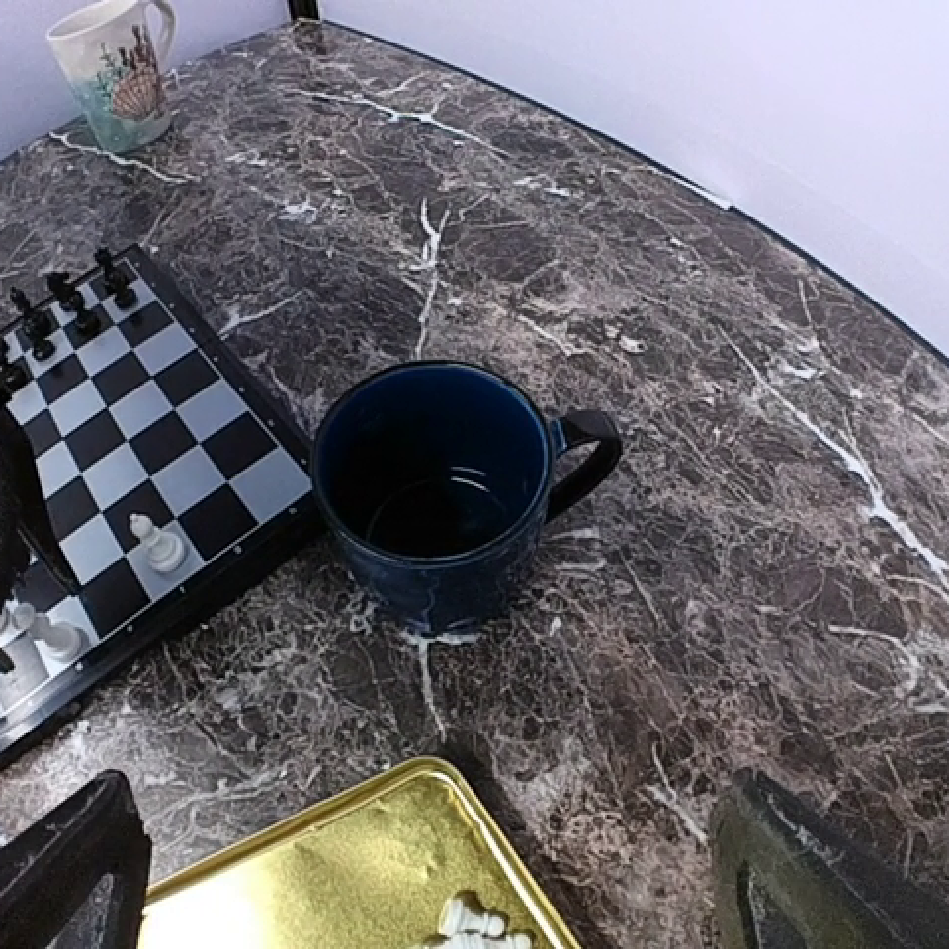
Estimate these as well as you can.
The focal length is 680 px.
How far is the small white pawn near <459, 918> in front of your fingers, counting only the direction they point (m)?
0.063
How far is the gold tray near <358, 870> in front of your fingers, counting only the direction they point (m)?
0.086
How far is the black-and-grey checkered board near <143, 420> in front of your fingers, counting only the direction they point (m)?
0.268
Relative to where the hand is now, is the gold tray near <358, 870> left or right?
left
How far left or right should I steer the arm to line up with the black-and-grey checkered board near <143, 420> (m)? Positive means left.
+0.158
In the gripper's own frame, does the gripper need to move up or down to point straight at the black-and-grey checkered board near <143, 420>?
down
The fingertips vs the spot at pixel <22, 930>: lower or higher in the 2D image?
Higher.
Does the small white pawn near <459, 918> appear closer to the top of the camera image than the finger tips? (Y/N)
N.
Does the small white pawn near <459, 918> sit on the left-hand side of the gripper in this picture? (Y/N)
N.
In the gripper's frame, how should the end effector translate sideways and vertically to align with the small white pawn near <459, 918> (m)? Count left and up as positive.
(-0.012, -0.156)
